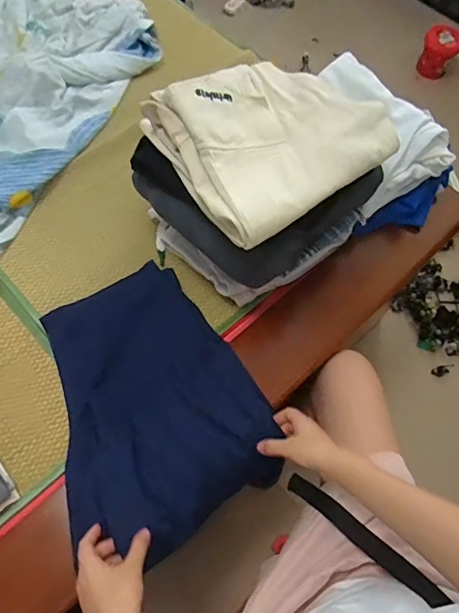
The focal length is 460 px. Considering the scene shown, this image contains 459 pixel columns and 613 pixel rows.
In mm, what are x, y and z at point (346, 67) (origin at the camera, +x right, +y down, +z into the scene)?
(200, -406, 783)

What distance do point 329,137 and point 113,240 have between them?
1.372 feet

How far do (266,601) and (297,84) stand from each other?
66.5 cm

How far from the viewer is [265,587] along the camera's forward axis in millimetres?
537

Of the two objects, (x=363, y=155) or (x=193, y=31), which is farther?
(x=193, y=31)

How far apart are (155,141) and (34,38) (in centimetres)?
57.9

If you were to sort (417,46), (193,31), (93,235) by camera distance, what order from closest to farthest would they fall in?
1. (93,235)
2. (193,31)
3. (417,46)

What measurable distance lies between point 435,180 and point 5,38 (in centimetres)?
93.1

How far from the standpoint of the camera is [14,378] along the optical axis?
0.699 meters

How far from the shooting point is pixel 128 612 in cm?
44.4

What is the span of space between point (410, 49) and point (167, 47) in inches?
42.45

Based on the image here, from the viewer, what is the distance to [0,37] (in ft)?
3.253

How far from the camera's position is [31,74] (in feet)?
2.847

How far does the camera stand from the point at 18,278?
767 millimetres

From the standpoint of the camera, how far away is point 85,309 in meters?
0.739

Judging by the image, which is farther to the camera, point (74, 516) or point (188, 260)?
point (188, 260)

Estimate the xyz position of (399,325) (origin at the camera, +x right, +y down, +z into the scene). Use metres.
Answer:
(0.457, 0.050, 1.237)

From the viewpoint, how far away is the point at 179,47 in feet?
3.329

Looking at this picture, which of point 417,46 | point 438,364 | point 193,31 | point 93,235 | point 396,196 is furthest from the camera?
point 417,46

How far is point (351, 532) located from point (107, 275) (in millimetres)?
532

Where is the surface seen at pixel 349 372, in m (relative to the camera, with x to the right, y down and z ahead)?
(0.177, 0.097, 0.680)

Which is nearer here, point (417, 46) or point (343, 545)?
point (343, 545)

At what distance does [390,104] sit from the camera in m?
0.762
